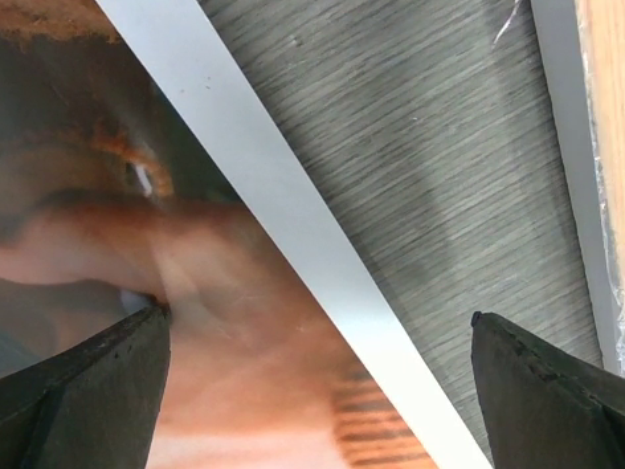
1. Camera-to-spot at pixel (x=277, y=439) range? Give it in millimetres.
182 mm
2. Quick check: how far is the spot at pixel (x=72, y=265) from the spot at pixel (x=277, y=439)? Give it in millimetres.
86 mm
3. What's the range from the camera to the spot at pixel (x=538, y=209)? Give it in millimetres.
156 mm
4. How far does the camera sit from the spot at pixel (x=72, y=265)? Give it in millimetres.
139 mm
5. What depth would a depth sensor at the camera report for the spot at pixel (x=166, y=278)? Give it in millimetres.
145 mm
